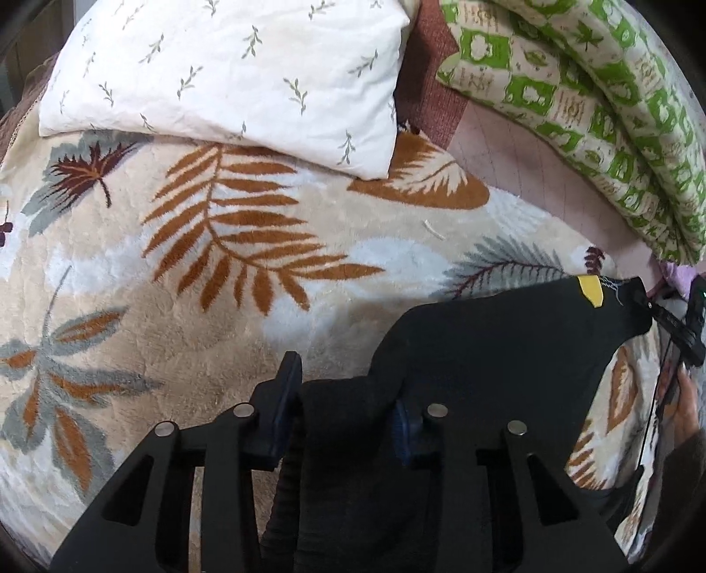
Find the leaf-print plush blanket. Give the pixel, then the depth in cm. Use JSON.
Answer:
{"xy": [220, 265], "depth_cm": 15.0}

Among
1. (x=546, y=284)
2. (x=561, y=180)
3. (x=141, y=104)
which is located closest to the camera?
(x=141, y=104)

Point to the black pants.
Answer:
(494,351)

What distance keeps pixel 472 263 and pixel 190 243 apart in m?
0.21

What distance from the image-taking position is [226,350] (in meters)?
0.13

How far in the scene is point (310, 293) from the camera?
158mm

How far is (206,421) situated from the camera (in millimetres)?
113

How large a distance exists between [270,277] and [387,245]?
8.4 centimetres

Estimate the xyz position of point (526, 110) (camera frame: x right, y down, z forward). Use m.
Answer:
(0.172, -0.164, 0.163)

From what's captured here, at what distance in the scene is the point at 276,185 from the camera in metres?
0.18

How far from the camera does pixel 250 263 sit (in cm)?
15.6

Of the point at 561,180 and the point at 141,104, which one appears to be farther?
the point at 561,180

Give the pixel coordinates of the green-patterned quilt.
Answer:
[574, 98]

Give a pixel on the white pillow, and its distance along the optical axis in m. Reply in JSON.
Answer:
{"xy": [220, 75], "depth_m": 0.125}

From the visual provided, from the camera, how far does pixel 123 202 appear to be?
14.7 centimetres

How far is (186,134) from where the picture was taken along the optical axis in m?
0.15

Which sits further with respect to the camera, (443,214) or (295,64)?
(443,214)

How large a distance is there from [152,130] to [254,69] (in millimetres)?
92

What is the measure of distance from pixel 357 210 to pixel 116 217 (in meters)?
0.18

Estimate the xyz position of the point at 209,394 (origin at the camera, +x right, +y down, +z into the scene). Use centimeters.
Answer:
(-6.5, 5.3, 11.9)

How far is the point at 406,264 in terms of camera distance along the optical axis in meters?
0.18
